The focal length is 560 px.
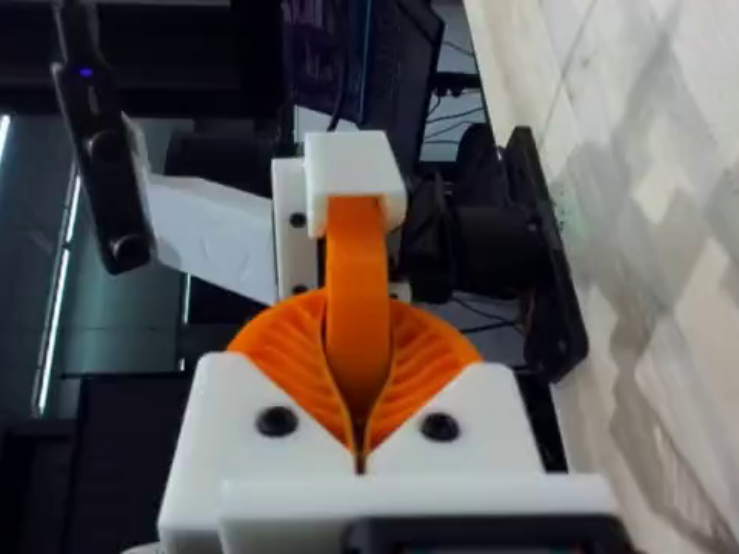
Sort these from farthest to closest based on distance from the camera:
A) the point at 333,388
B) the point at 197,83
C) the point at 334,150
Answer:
the point at 197,83
the point at 334,150
the point at 333,388

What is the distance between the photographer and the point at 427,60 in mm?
894

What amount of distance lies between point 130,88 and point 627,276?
3.129 m

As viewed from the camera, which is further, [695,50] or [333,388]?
[695,50]

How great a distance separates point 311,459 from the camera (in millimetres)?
113

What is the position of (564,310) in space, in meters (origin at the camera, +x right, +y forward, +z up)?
(0.129, 0.381, -0.022)

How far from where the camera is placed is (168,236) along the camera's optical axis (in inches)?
12.31

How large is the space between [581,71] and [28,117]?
3.477m

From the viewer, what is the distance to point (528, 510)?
0.313 ft

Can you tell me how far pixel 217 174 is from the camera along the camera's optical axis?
12.36 inches

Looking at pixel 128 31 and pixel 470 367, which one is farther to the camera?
pixel 128 31

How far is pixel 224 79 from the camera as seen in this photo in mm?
3038

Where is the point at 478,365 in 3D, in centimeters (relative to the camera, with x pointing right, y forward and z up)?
(2.7, 14.1, -2.2)

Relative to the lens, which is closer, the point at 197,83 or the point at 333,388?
the point at 333,388

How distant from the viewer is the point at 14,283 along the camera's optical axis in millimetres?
2961

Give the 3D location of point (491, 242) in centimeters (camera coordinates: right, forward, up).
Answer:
(8.6, 39.9, 2.4)

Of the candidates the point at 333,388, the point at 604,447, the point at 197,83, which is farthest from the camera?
the point at 197,83

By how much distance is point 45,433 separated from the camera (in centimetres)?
200.6

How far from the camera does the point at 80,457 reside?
164.5cm

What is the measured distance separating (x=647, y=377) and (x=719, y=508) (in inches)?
2.81

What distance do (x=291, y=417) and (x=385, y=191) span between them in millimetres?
96

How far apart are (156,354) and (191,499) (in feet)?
11.505

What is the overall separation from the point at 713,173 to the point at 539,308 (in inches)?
6.85
